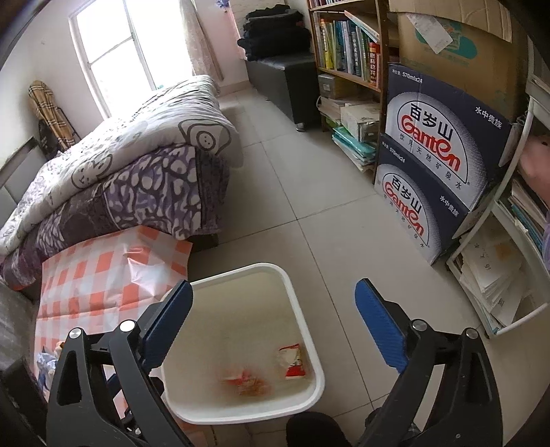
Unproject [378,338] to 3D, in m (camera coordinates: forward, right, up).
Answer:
(0.077, 0.047, -0.051)

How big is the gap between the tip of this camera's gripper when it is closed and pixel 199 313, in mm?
309

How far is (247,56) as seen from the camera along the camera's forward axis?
1252 millimetres

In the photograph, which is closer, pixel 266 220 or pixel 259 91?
pixel 266 220

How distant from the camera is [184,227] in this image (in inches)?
18.66

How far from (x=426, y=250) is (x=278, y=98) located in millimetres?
1139

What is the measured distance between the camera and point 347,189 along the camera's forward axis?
76.4 cm

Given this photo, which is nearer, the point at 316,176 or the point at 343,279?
the point at 343,279

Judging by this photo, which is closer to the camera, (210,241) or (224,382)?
(224,382)

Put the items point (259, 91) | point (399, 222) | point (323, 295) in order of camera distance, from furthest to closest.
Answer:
point (259, 91), point (399, 222), point (323, 295)

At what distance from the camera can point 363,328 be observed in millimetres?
459

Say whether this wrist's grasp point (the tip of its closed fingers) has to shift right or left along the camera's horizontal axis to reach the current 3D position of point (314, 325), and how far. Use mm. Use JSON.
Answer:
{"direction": "right", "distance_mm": 97}

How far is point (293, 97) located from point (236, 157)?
58.1cm

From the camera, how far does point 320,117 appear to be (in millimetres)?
1019

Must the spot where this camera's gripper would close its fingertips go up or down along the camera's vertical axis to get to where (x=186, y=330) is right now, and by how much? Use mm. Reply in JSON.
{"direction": "down", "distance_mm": 165}

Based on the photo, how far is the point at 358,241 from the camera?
2.034 feet

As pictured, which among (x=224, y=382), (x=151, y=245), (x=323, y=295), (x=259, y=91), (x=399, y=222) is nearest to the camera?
(x=224, y=382)

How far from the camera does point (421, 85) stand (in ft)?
1.064

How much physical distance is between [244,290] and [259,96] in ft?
6.221

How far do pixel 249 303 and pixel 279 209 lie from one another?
1.431 feet

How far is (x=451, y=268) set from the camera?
452 millimetres

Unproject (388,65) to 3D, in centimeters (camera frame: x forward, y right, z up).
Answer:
(39.0, 30.8, 43.2)

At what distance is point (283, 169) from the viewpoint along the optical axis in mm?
903

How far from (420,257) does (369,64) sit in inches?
24.88

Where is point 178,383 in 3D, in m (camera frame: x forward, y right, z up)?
(0.237, -0.150, -0.247)

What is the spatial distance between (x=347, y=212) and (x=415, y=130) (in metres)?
0.360

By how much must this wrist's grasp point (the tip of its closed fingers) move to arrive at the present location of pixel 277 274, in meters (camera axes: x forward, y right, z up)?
(0.185, 0.002, -0.037)
